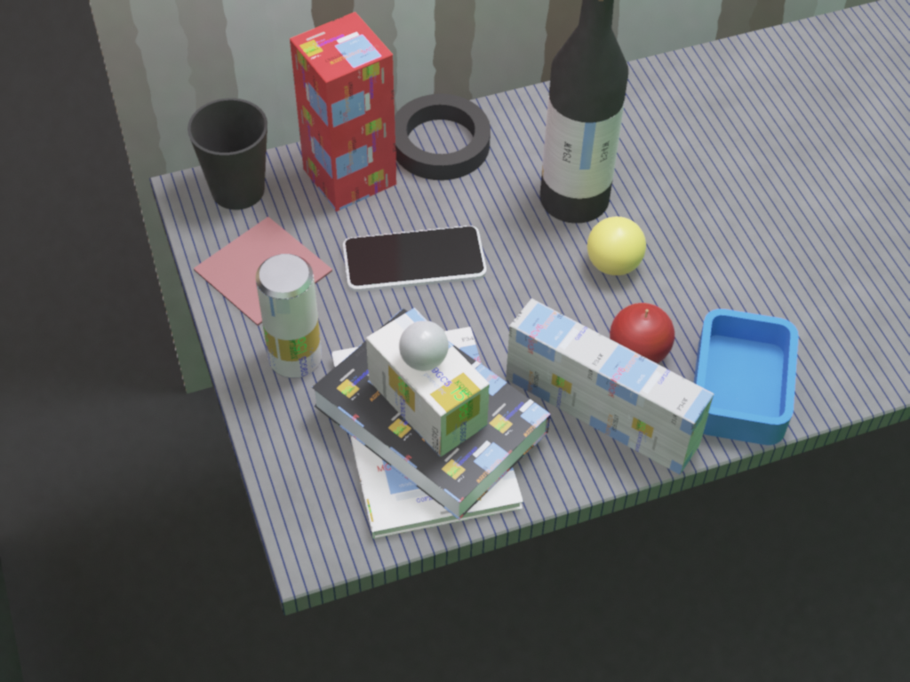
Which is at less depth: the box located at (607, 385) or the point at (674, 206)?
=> The box located at (607, 385)
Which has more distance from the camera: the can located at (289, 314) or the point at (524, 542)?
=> The point at (524, 542)
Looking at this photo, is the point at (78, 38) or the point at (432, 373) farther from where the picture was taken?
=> The point at (78, 38)
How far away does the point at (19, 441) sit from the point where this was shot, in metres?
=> Roughly 2.11 m
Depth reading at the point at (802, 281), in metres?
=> Roughly 1.47 m
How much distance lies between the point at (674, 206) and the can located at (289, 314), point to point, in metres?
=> Roughly 0.47 m
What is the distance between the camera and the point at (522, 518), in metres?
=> Roughly 1.30 m
